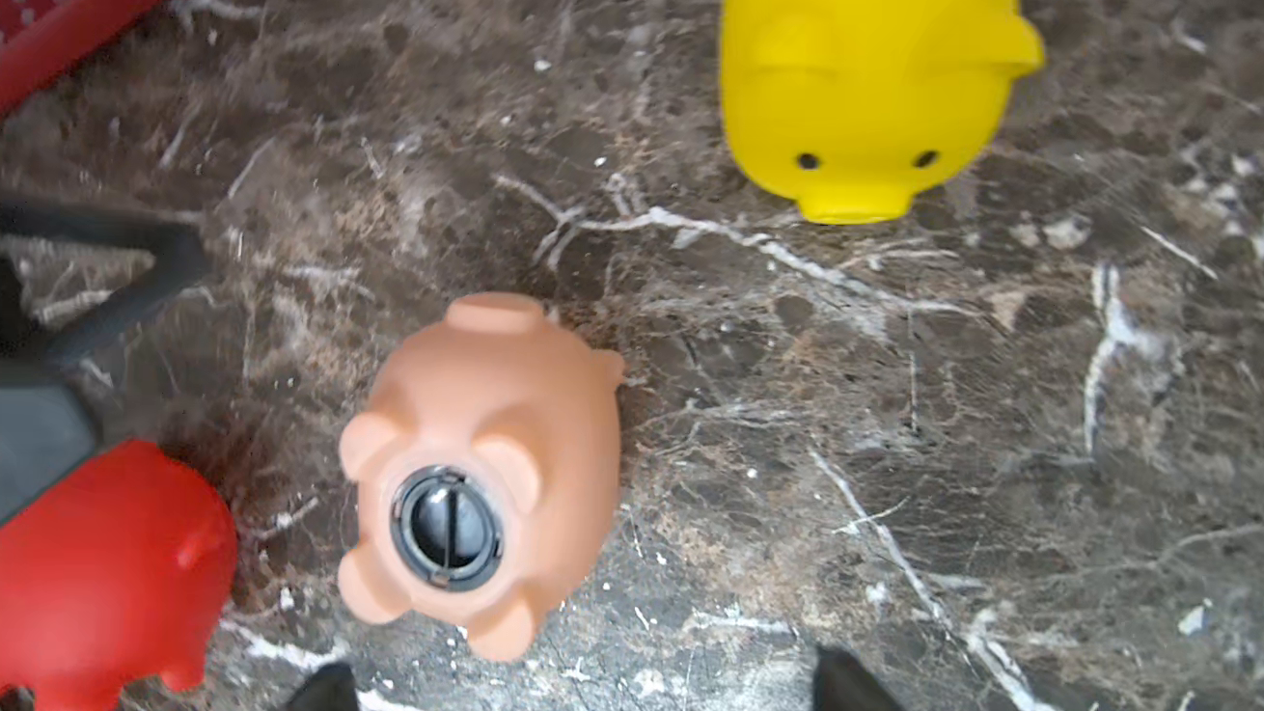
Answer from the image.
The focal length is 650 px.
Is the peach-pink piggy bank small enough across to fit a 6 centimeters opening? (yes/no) No
